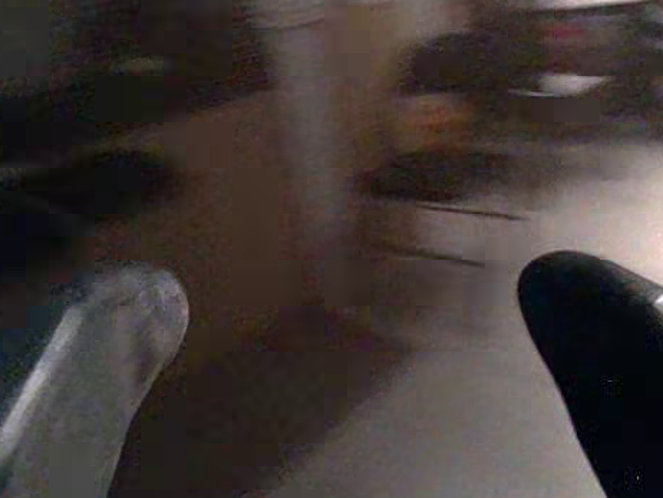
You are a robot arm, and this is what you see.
- How far back from the lens is point (72,485)? Round it. Spell it out.
- seven centimetres
- How far does point (108,412) sit from point (72,485)? Round it. Spell it out.
- one centimetre
- please estimate depth for point (131,320)
Round it. Spell it out.
- eight centimetres
